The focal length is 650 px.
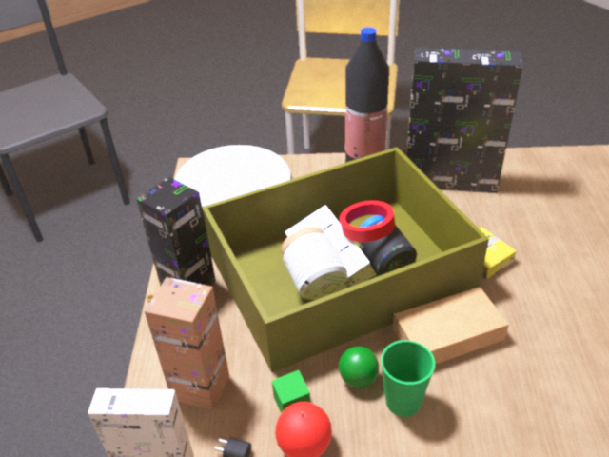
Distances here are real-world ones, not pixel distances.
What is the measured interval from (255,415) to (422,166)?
62.2 cm

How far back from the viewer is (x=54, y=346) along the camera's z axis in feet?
7.497

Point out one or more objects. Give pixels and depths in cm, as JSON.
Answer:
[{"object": "box", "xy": [453, 325], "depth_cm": 103.4}, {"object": "cup", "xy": [409, 369], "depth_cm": 97.0}, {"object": "jar", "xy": [313, 263], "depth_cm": 103.3}]

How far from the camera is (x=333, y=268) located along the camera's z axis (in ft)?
3.385

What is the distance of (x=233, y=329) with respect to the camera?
3.603ft

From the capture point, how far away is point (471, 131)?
4.107 feet

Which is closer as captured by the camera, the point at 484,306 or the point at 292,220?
the point at 484,306

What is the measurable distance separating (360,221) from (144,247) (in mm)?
1555

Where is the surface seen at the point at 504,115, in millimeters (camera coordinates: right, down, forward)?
(381, -214, 1217)

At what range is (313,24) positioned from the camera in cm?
271.3

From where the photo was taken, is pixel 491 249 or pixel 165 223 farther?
pixel 491 249

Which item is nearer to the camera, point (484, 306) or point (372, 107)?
point (484, 306)

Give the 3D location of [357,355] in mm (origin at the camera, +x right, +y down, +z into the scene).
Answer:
(79, 190, 970)

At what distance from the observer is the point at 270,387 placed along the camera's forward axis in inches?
39.70

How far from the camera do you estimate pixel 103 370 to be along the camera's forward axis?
2197 millimetres

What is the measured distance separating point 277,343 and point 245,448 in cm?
16.1

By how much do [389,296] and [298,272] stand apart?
0.152m

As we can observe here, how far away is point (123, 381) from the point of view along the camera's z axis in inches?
85.11
